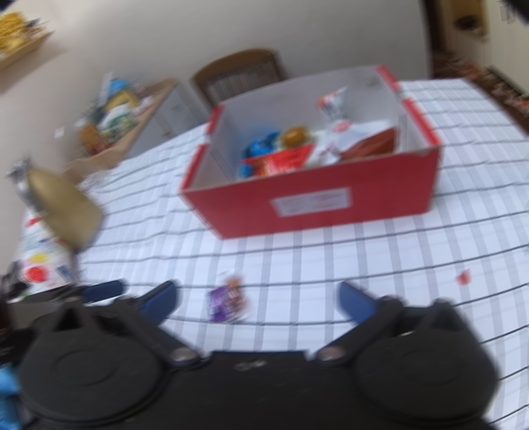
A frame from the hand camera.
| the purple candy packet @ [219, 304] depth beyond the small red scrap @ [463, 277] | 4 inches. |
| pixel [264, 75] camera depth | 37 inches. |
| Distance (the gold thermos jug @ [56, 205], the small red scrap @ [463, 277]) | 28 inches. |
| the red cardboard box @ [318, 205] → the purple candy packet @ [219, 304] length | 6 inches. |
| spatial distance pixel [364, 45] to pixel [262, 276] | 45 inches. |
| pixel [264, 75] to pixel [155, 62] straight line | 22 inches. |
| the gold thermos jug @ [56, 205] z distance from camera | 16 inches. |
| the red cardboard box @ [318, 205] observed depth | 10 inches. |
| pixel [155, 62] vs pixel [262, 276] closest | Pixel [262, 276]. |
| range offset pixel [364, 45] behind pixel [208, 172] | 20 inches. |
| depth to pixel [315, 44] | 34 inches. |
